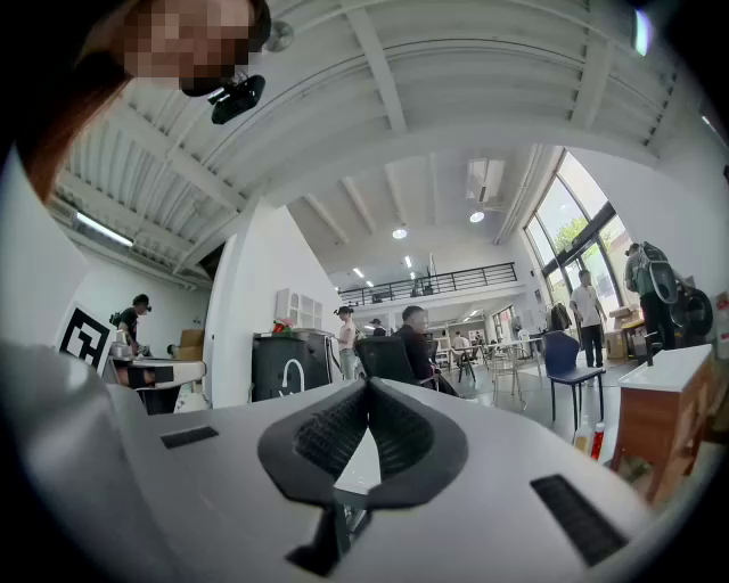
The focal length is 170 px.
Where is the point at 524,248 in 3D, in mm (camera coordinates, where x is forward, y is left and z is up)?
(4917, -5724, 1598)

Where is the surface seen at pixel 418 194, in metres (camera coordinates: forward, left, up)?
(5.772, -1.890, 3.658)

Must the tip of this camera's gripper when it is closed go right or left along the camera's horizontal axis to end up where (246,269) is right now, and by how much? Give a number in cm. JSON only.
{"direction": "left", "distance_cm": 107.5}

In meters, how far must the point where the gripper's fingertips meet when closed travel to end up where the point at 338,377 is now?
1.68

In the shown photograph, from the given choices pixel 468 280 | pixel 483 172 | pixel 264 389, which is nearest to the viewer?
pixel 264 389

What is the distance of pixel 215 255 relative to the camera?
93.50 inches

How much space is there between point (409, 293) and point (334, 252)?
410.0 cm

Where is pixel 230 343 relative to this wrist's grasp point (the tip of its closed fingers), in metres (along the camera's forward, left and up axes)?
(1.009, 1.066, -0.346)

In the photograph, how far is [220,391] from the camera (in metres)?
0.96

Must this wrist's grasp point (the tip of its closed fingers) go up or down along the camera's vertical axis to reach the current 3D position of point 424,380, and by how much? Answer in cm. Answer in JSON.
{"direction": "down", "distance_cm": 58.3}

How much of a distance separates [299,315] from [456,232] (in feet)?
22.95

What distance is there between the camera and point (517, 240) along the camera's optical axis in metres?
5.27

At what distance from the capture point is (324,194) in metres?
5.67

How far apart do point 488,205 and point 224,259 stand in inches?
307.11

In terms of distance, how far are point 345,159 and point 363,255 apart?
6.50 metres

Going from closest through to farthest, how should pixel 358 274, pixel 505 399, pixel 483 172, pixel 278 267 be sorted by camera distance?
pixel 505 399, pixel 278 267, pixel 483 172, pixel 358 274

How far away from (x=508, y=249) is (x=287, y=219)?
26.865 ft

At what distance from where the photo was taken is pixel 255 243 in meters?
1.47

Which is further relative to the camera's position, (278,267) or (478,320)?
(478,320)

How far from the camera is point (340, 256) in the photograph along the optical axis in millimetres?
8093

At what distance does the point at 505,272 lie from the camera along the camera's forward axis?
5.93m

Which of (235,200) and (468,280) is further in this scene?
(468,280)

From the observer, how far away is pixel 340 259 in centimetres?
807.0

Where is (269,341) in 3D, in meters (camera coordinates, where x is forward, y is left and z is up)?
(1.301, 0.821, -0.406)

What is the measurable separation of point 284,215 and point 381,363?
132.38 inches

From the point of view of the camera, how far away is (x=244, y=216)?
5.023ft

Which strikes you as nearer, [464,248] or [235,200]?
[235,200]
